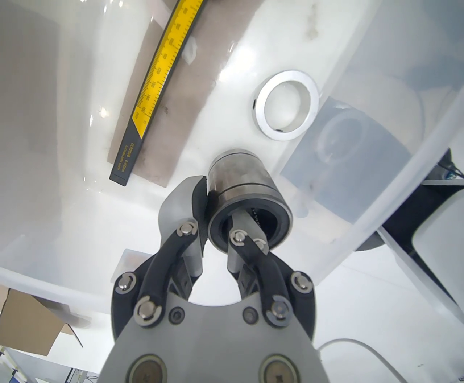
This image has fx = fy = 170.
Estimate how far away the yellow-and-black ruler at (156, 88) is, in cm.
12.0
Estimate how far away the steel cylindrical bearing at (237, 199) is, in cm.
11.6
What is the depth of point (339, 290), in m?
1.438
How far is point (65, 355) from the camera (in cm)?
39.6
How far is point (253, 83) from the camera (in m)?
0.133
